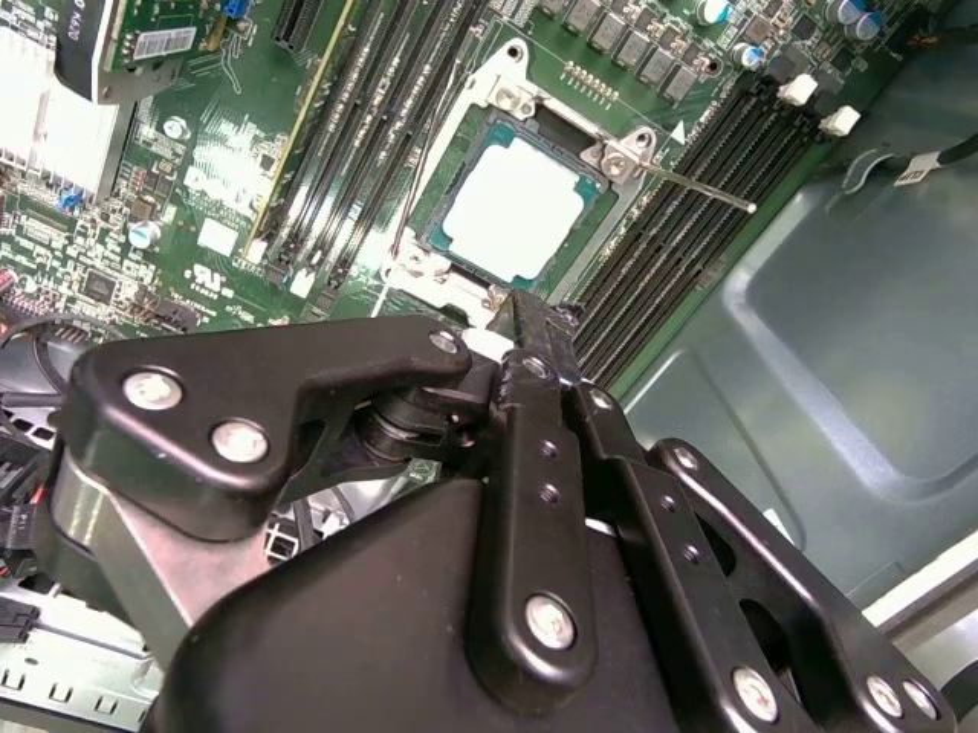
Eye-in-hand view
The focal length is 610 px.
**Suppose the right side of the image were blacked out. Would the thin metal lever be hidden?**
yes

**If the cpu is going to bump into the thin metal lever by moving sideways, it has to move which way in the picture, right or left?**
right

